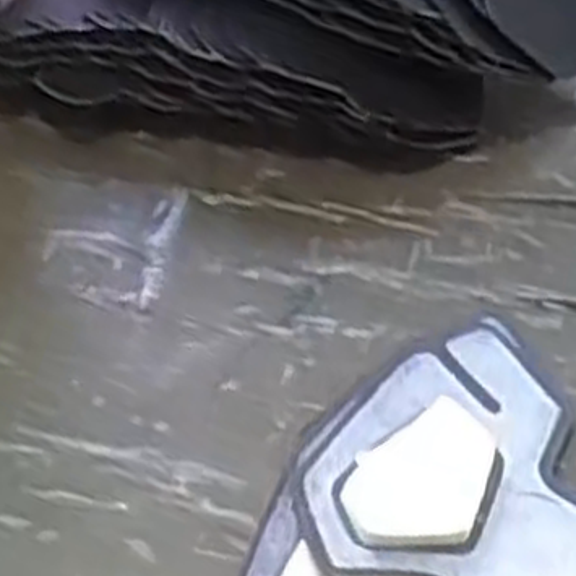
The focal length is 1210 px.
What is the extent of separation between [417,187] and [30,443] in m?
0.180

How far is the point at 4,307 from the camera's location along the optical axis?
0.452 metres

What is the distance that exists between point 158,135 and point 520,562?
0.231 meters

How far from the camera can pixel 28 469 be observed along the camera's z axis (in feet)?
1.340

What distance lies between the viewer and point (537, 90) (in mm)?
486

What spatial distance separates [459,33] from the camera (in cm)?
46.4

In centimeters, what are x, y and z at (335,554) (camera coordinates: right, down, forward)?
(1.4, 7.8, 36.5)

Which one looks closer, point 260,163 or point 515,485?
point 515,485

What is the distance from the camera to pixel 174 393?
0.424m

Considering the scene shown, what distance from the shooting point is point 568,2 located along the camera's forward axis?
506 millimetres

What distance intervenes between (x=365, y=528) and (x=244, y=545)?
0.041m

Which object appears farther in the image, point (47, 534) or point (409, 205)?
point (409, 205)

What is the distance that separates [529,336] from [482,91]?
0.104 meters

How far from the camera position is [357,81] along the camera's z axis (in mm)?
465

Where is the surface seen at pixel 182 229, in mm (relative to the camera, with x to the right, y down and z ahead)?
(-41, -23, 468)

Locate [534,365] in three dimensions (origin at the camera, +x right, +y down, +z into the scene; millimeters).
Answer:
(84, 26, 422)

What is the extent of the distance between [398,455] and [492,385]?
46mm

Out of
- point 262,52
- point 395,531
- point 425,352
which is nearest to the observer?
point 395,531

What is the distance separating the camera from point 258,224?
47.1 centimetres

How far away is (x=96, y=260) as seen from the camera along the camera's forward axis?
46.4cm

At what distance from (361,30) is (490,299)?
11.8cm

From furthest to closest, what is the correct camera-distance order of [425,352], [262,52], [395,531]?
[262,52]
[425,352]
[395,531]

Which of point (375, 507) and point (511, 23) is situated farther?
point (511, 23)
